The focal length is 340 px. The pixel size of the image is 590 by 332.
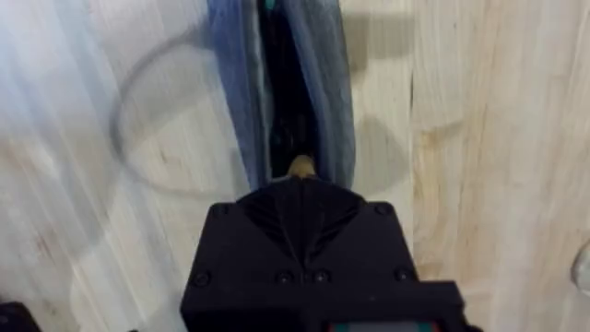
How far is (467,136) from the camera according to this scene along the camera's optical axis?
29.7 cm

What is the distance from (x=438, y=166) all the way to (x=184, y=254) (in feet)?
0.814

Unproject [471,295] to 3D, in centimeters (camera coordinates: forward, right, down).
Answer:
(37.2, 19.1, 14.9)

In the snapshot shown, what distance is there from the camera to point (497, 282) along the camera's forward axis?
369mm

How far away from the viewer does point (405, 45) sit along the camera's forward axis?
0.860ft

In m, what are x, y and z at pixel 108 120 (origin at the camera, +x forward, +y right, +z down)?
(0.263, -0.149, -0.032)

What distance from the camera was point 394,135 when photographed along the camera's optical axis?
0.290 m

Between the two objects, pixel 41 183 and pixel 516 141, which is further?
pixel 516 141

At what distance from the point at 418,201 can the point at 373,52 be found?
0.478 feet

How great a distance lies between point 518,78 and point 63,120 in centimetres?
36.7

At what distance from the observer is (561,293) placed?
385mm

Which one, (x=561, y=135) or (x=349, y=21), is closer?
(x=349, y=21)

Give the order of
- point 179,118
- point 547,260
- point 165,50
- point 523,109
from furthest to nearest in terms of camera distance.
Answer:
point 547,260
point 523,109
point 179,118
point 165,50

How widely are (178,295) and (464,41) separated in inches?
13.60

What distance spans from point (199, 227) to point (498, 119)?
0.281 m

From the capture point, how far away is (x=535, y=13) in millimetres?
262

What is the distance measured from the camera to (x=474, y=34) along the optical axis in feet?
0.866

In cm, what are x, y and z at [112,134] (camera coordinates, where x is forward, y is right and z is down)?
(26.7, -14.8, -2.1)

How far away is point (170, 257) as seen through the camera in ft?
1.041

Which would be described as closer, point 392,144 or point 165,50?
point 165,50

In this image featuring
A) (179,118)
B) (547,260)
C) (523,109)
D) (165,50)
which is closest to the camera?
(165,50)

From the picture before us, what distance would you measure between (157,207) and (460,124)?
0.898ft

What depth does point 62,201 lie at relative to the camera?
0.285m
